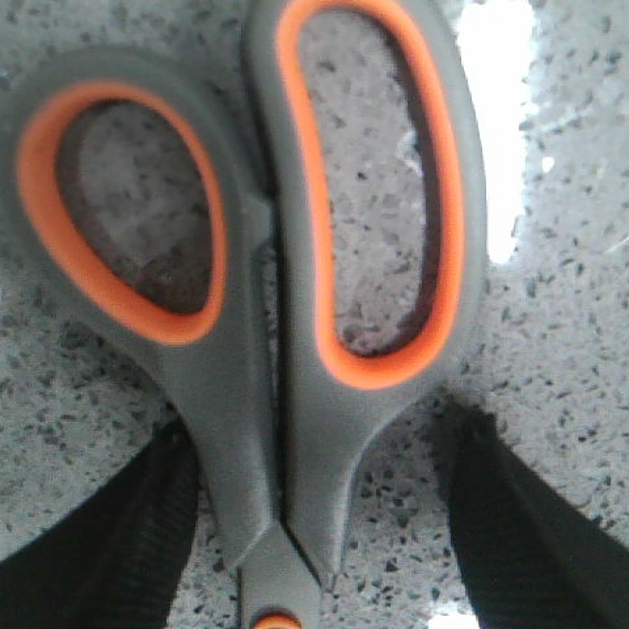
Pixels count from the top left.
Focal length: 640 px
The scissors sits 0.010 m from the gripper's fingertips.
